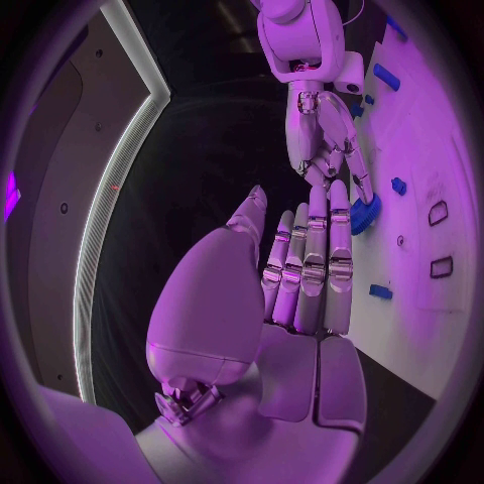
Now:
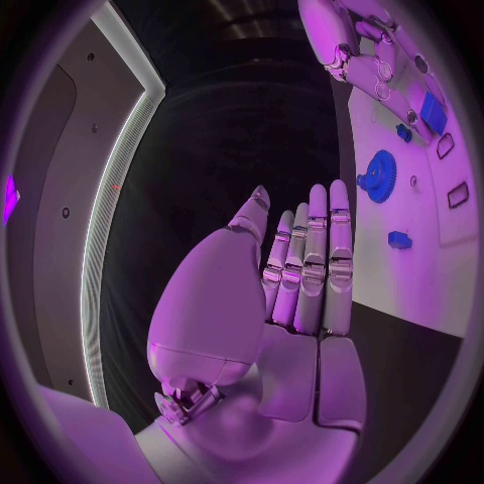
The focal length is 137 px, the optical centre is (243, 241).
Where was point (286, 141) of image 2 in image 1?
[284, 160]
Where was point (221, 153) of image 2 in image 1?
[220, 166]
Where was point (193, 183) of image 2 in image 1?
[191, 192]
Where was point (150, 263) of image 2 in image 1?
[145, 267]
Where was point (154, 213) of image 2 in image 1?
[152, 217]
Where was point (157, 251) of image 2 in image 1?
[153, 256]
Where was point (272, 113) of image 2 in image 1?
[273, 130]
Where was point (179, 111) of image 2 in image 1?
[183, 118]
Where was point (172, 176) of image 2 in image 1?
[172, 183]
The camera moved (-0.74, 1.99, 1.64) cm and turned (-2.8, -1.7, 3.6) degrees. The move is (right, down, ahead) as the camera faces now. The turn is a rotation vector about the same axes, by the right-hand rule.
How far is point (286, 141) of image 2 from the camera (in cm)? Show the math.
Match in image 1: (284, 160)
Lens distortion: too large to triangulate
Depth ≈ 55.6 cm
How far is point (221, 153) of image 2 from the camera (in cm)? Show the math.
Match in image 1: (220, 166)
Lens distortion: too large to triangulate
Depth ≈ 64.8 cm
